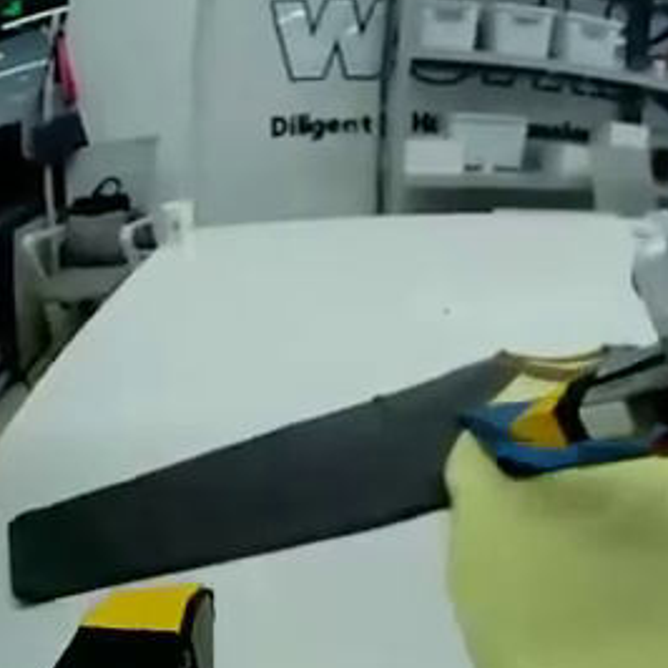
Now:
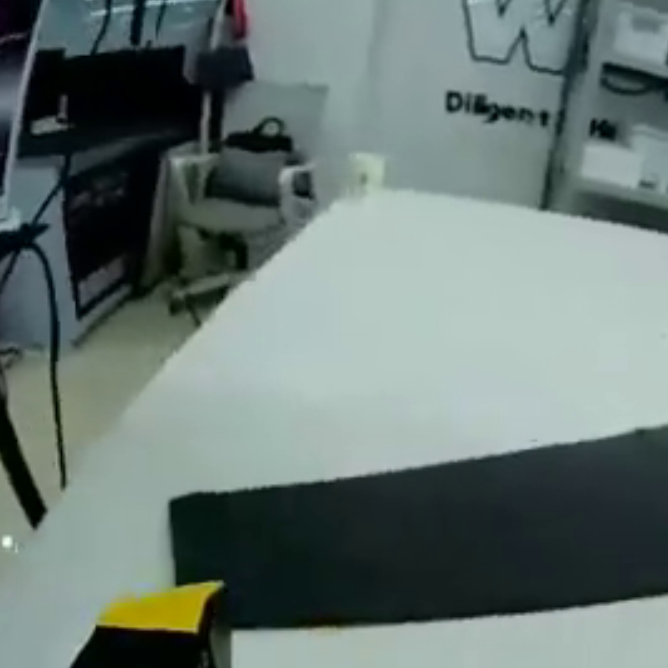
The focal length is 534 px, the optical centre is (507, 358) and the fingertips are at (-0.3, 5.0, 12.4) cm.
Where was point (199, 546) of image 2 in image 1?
[26, 553]
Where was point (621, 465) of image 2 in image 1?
[355, 429]
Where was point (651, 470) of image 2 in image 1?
[383, 429]
